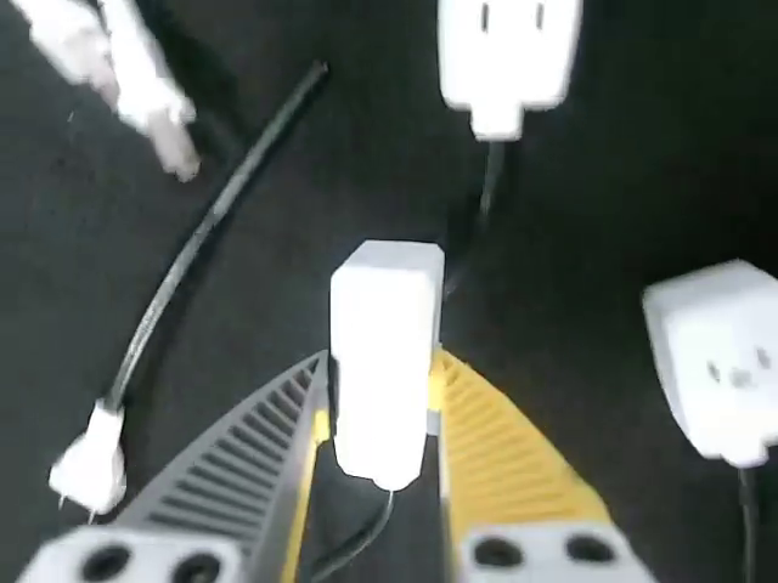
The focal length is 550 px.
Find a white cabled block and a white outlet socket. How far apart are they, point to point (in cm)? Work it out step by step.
White cabled block: at (383, 352), depth ≈ 12.8 cm
White outlet socket: at (509, 55), depth ≈ 14.5 cm
Difference across the image ≈ 8.3 cm
Depth difference = 14.5 − 12.8 = 1.7 cm
Distance = √(difference across the image² + depth difference²) = √(8.3² + 1.7²) = 8.5 cm
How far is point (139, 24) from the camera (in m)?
0.179
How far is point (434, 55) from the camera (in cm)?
17.5
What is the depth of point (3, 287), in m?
0.229
